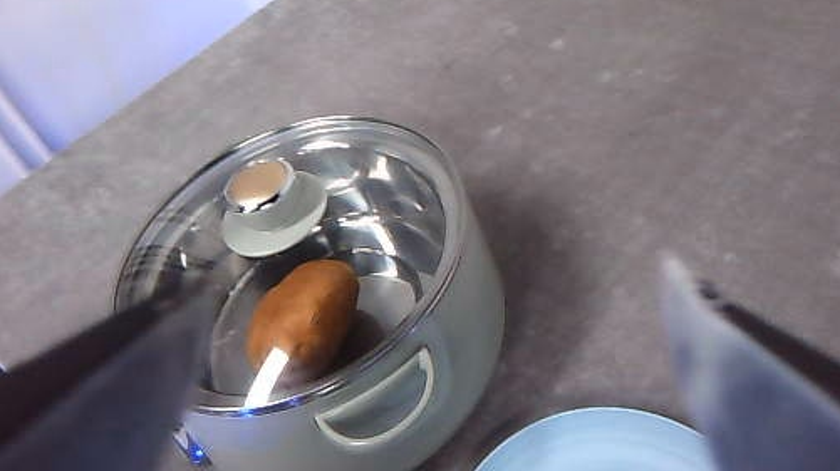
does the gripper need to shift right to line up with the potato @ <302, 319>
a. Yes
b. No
b.
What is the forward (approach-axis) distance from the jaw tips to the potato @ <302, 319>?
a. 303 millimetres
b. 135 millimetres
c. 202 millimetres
a.
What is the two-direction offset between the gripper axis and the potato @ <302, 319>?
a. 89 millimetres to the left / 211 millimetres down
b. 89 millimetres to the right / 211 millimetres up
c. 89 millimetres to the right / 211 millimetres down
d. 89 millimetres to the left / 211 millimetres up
a.
